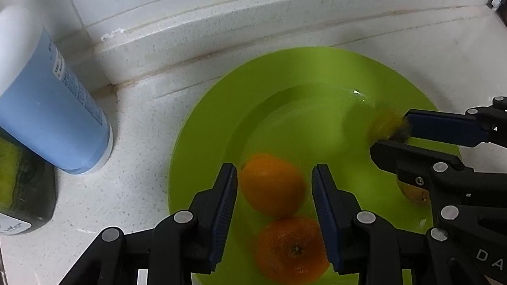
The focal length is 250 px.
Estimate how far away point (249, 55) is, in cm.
22.8
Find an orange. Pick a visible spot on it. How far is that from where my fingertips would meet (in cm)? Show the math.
Where the fingertips would meet: at (273, 172), depth ≈ 13.1 cm
Orange: at (271, 184), depth ≈ 10.6 cm
Ahead = object depth - fingertip depth = 10.6 - 13.1 = -2.5 cm
Right of the fingertips ≈ -0.1 cm
Down from the fingertips ≈ -0.1 cm
Total distance = √(ahead² + right² + down²) = √((-2.5)² + (-0.1)² + (-0.1)²) = 2.5 cm
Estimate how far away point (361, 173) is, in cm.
16.9
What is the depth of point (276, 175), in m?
0.108
